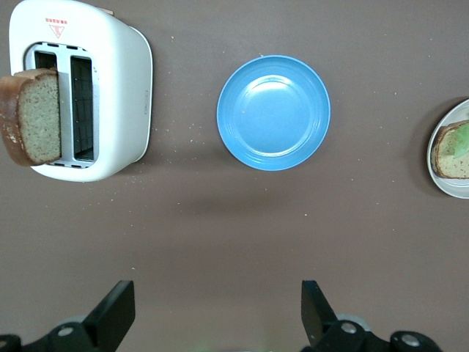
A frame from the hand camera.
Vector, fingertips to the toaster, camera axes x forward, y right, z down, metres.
(0.173, -0.154, -0.211)
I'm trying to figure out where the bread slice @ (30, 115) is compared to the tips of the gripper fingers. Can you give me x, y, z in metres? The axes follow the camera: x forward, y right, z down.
(0.139, -0.213, -0.131)
